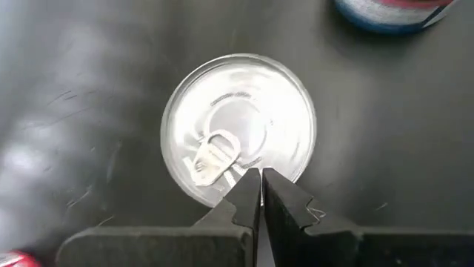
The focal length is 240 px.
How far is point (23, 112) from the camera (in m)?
0.21
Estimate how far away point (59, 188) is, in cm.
19.3
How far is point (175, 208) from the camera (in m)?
0.17
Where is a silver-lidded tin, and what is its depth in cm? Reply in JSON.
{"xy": [239, 121], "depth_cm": 13.4}
